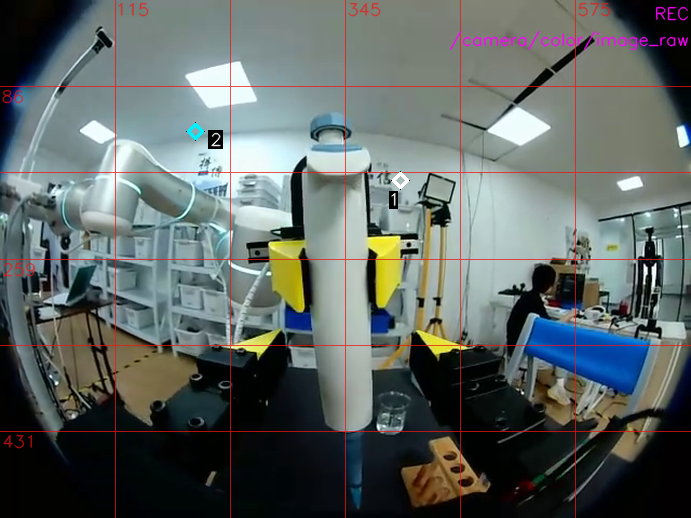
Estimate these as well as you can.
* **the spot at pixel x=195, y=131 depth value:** 2.14 meters
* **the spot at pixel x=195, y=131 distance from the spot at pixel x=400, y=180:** 2.69 meters
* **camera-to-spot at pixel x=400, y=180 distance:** 2.45 meters
